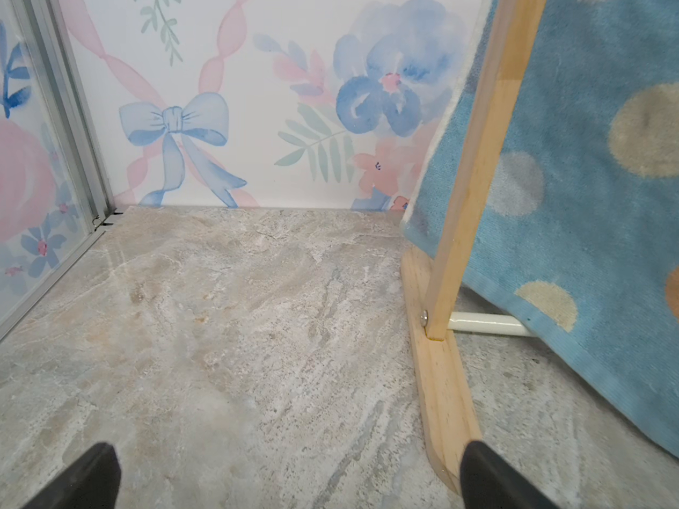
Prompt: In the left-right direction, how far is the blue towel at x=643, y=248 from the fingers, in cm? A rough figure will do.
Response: Estimate: 20 cm to the right.

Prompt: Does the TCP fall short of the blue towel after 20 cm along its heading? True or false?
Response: false

